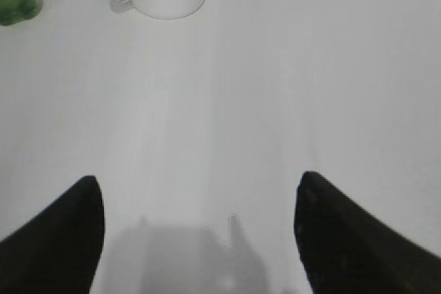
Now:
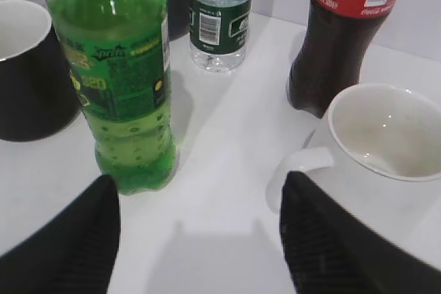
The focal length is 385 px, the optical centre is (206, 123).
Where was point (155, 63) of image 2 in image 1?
out of view
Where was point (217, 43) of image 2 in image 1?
out of view
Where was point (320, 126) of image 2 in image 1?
out of view
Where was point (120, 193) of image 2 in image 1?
[3, 26]
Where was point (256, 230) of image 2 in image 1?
[106, 24]
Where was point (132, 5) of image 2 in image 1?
out of view
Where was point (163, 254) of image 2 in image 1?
[44, 49]
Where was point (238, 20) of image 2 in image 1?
out of view
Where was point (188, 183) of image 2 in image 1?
[53, 11]
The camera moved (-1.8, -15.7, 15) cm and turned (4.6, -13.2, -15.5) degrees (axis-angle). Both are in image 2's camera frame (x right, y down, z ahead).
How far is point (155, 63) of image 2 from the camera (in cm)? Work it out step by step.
Match in image 1: out of view, so can't triangulate
Depth by eye ≈ 20.3 cm
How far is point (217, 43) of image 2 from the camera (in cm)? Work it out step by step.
Match in image 1: out of view, so can't triangulate
Depth by eye ≈ 35.8 cm
